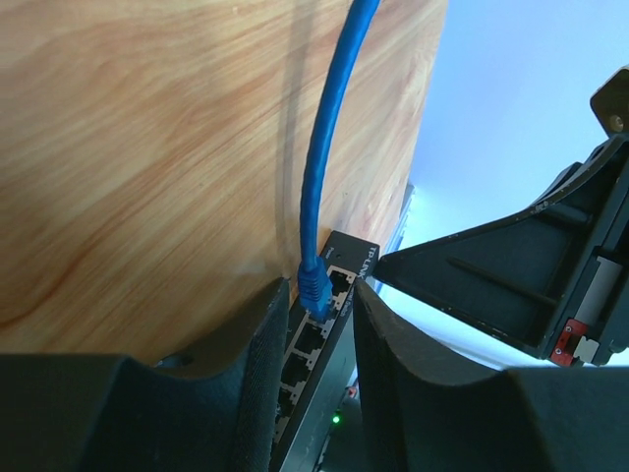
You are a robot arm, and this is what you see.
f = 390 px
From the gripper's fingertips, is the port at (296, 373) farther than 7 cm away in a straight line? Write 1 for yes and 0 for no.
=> 0
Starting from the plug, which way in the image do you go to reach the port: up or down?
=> Down.
